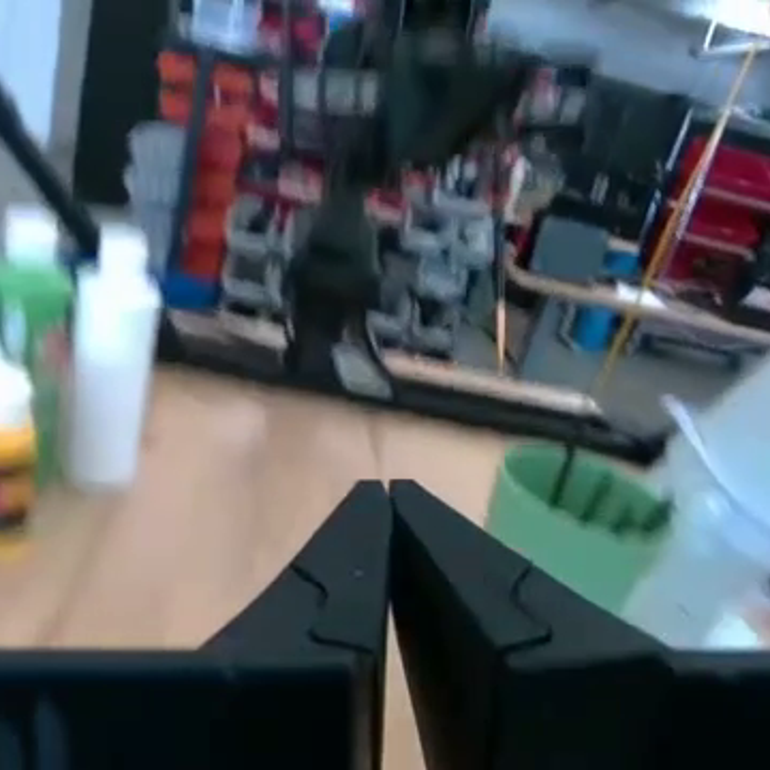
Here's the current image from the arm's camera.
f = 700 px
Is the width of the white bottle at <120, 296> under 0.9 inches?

no

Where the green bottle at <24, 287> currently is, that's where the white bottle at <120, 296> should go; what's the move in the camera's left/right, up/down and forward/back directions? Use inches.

left 1.9 inches, up 0.1 inches, back 0.7 inches

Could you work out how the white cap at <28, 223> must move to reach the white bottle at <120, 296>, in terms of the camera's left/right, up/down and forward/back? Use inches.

right 1.9 inches, down 1.5 inches, forward 0.5 inches

